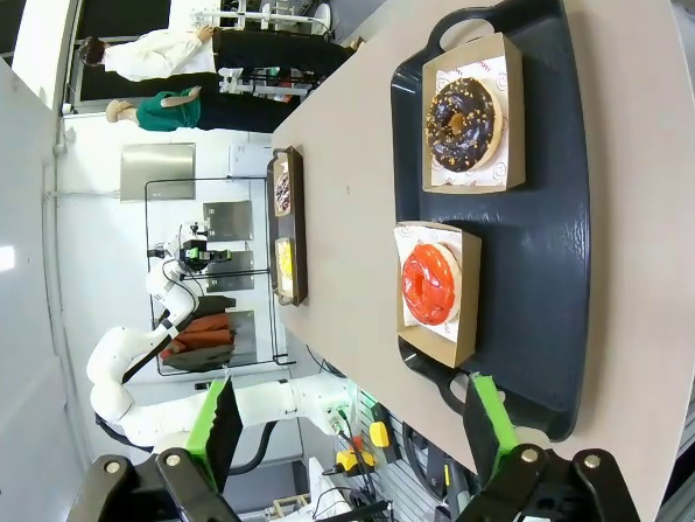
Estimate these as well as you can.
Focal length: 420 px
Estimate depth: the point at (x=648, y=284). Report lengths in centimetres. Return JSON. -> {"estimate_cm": 25.3}
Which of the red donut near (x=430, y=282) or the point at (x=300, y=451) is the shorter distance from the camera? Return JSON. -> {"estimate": "red donut near (x=430, y=282)"}
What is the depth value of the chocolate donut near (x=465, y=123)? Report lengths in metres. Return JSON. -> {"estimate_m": 0.382}
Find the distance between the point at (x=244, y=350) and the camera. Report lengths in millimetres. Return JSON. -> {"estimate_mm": 4427}
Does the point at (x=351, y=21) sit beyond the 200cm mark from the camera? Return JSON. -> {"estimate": true}
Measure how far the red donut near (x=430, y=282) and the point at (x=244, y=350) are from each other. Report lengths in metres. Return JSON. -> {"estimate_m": 4.260}
